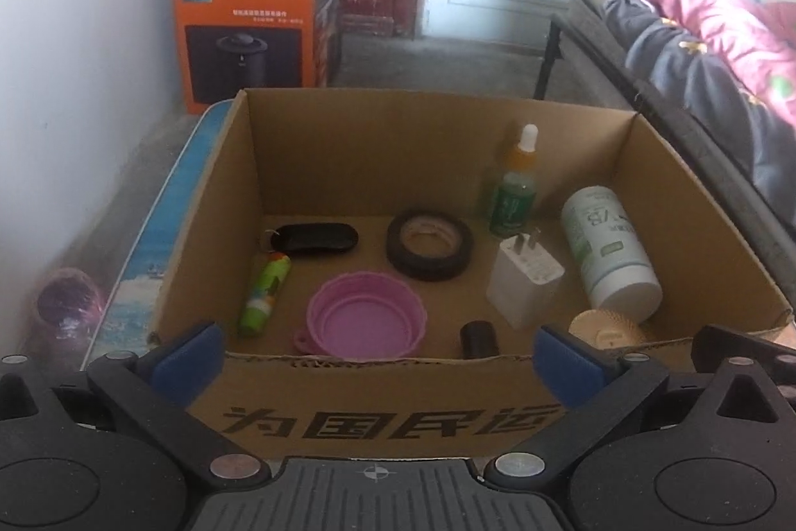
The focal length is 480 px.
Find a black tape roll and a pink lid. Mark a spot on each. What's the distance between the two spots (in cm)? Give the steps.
Black tape roll: pixel (414, 226), depth ≈ 36.2 cm
Pink lid: pixel (360, 316), depth ≈ 30.1 cm
Gap in the image plane ≈ 6.7 cm
Depth gap = 36.2 - 30.1 = 6.1 cm
Straight-line distance = √(gap in the image plane² + depth gap²) = √(6.7² + 6.1²) = 9.1 cm
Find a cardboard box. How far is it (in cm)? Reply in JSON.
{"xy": [360, 157], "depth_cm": 35.0}
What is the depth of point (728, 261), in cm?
23.2
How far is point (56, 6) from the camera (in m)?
0.759
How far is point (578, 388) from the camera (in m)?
0.102
